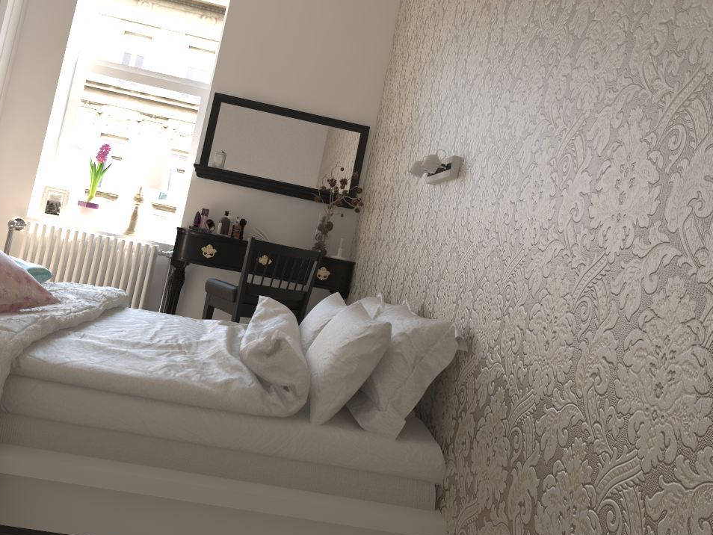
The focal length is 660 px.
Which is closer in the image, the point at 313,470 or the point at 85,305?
the point at 313,470

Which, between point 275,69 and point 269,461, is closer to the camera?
point 269,461

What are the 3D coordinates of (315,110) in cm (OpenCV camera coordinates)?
(-27, -105, 436)

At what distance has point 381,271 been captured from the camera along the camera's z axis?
10.5 ft

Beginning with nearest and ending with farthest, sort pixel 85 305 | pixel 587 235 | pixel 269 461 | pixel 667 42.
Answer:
pixel 667 42 → pixel 587 235 → pixel 269 461 → pixel 85 305

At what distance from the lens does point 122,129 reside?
14.6 feet

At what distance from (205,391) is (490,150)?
1.02 m

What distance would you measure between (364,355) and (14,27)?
11.6 ft

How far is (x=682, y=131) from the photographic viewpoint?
0.99 meters

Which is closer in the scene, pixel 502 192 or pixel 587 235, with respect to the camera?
pixel 587 235

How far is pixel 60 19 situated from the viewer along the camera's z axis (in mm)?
4104

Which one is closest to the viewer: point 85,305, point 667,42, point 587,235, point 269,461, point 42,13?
point 667,42

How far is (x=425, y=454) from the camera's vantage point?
177cm

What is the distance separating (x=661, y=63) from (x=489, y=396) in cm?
83

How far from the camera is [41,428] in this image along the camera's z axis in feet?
5.33

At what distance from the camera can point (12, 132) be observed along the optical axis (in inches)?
162

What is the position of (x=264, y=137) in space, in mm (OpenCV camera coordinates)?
(-614, -866, 4316)

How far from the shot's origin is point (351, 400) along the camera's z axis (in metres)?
1.94

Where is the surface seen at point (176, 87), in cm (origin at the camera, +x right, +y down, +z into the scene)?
(-125, -125, 446)

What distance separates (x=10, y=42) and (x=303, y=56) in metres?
1.83

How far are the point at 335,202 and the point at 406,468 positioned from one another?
98.1 inches

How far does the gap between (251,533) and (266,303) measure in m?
1.17

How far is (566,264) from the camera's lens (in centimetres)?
130
